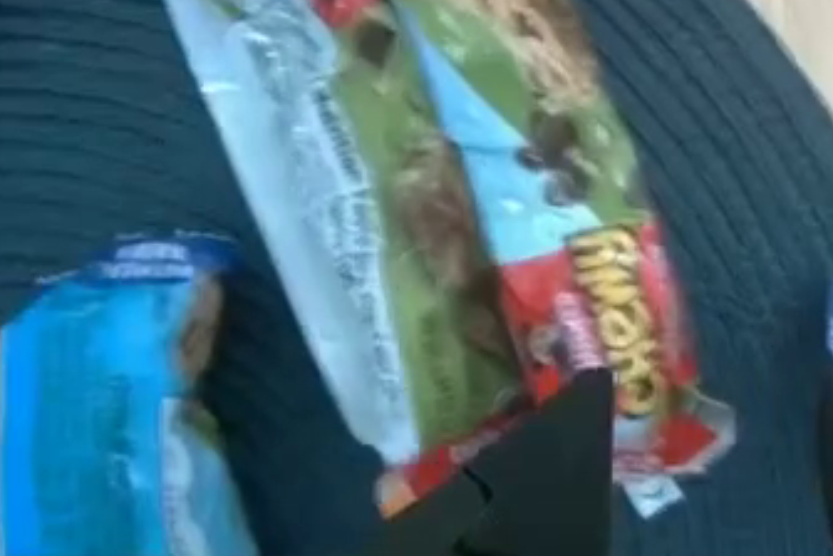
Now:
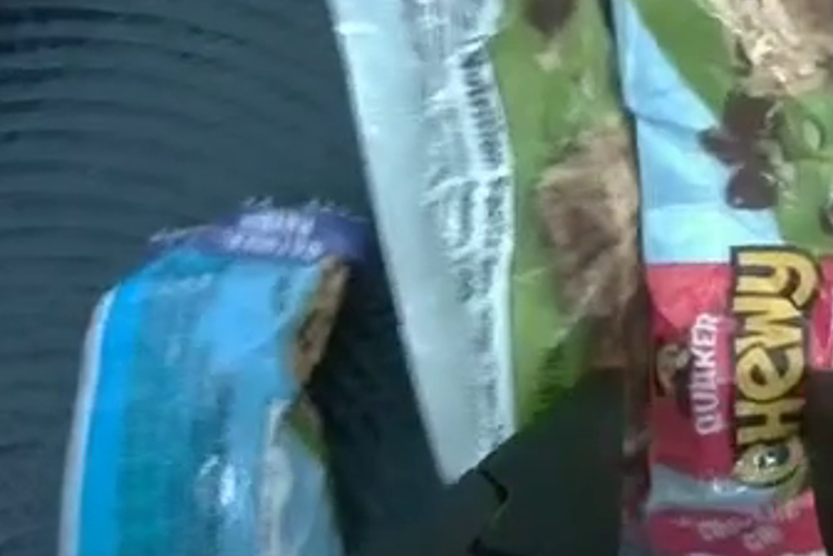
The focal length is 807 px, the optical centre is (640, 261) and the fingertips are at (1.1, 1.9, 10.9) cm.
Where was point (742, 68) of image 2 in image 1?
[538, 92]
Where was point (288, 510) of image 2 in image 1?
[192, 489]
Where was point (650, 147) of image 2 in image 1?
[475, 169]
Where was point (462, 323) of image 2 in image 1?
[349, 306]
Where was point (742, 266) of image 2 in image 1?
[575, 249]
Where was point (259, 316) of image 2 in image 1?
[144, 330]
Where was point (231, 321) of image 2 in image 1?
[120, 337]
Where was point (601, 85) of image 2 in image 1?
[425, 113]
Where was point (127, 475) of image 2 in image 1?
[43, 474]
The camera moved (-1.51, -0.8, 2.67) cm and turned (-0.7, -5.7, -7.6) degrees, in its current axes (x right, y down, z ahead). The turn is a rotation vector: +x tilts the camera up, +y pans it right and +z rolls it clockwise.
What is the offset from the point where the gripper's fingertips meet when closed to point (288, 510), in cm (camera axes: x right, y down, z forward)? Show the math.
Same point in image 1: (192, 489)
Lens distortion: small
Corrected for the turn = (192, 489) rotated by (0.7, 5.7, 7.6) degrees = (269, 415)
Disparity in y = 415 - 510 = -95 px
Pixels from centre = 415 - 261 = 154 px
Depth = (focal length · move down - pixels from centre · move ahead) / disparity = (807 · (-0.8) - 154 · 2.67) / (-95) = (-645.6 - 411.18) / (-95) = -1056.78 / (-95) = 11.1 cm
Right of the camera = (x - centre x) · depth / focal length = (288 - 640) · 11.1 / 807 = -4.8 cm
Down from the camera = (y - centre y) · depth / focal length = (510 - 261) · 11.1 / 807 = 3.4 cm
From the fingertips = (right, down, depth) - fingertips = (-4.8, 3.4, 11.1) - (1.1, 1.9, 10.9) = (-5.9, 1.5, 0.2) cm
Between the fingers? no
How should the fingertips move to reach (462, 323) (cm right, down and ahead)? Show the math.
Same point in image 1: (349, 306)
Lens distortion: small
Corrected for the turn = (349, 306) rotated by (0.7, 5.7, 7.6) degrees = (434, 262)
Disparity in y = 262 - 323 = -61 px
Pixels from centre = 262 - 261 = 1 px
Depth = (focal length · move down - pixels from centre · move ahead) / disparity = (807 · (-0.8) - 1 · 2.67) / (-61) = (-645.6 - 2.67) / (-61) = -648.27 / (-61) = 10.6 cm
Right of the camera = (x - centre x) · depth / focal length = (462 - 640) · 10.6 / 807 = -2.3 cm
Down from the camera = (y - centre y) · depth / focal length = (323 - 261) · 10.6 / 807 = 0.8 cm
From the fingertips = (right, down, depth) - fingertips = (-2.3, 0.8, 10.6) - (1.1, 1.9, 10.9) = (-3.4, -1.1, -0.3) cm
Between the fingers? maybe
